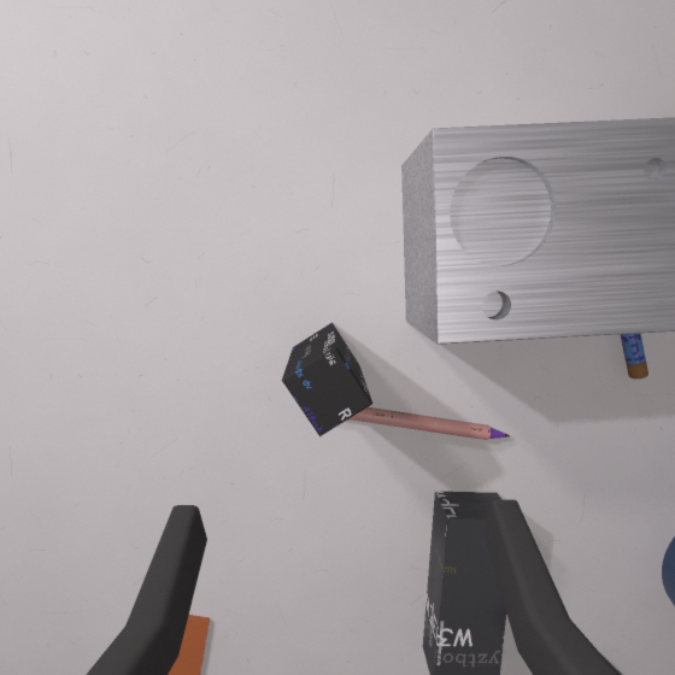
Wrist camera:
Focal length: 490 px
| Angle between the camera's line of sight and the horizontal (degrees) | 81 degrees |
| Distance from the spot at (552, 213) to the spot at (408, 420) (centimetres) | 13.3 centimetres |
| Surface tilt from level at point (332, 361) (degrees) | 0 degrees |
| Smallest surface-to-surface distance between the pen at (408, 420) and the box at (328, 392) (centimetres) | 0.6 centimetres |
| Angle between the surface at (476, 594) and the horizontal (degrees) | 0 degrees |
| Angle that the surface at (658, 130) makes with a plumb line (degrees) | 90 degrees |
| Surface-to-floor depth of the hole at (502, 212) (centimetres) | 0.4 centimetres |
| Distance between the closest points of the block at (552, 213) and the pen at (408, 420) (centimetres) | 5.1 centimetres |
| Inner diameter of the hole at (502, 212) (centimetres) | 4.2 centimetres |
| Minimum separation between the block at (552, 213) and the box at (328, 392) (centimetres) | 3.5 centimetres |
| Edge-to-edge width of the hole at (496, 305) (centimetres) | 1.2 centimetres |
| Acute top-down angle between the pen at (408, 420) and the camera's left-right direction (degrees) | 9 degrees |
